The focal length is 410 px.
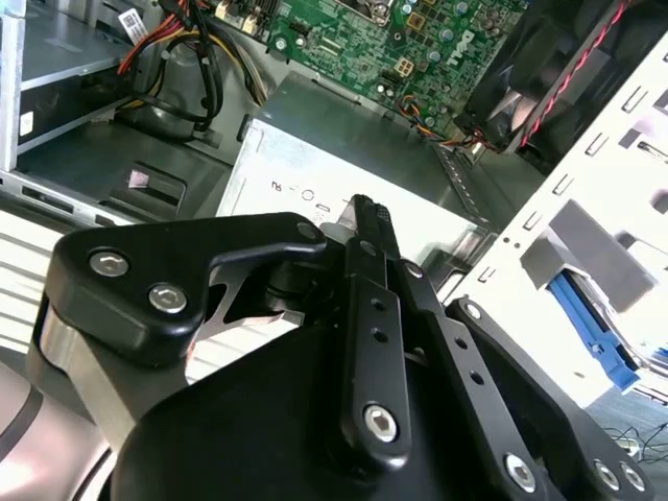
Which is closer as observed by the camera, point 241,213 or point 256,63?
point 241,213

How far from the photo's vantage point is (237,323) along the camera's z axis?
0.344 ft

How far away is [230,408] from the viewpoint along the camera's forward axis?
6.3 centimetres

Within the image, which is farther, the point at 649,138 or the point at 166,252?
the point at 649,138

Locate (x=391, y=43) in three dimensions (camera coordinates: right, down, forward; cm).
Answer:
(4.4, -15.2, 30.5)

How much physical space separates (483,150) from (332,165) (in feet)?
0.471

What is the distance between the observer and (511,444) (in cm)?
7.0

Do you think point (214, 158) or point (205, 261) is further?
point (214, 158)

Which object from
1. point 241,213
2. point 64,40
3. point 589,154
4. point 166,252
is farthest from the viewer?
point 64,40

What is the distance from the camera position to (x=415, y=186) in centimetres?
23.0

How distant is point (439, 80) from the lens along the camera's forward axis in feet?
1.040

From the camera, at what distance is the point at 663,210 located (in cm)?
37.1

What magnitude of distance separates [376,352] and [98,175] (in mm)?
245

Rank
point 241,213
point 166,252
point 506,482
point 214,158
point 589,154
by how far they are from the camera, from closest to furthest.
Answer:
point 506,482, point 166,252, point 589,154, point 241,213, point 214,158

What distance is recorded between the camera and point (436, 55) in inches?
11.86

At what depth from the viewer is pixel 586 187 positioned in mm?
370

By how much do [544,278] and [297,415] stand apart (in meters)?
0.377

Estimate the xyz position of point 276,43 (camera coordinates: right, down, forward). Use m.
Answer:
(-0.042, -0.154, 0.308)

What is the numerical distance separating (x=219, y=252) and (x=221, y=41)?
0.882 feet

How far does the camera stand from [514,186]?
224 mm

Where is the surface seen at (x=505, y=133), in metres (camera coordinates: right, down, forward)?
(0.092, -0.061, 0.219)

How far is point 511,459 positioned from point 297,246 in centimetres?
6.5

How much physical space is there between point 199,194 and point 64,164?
0.086 meters
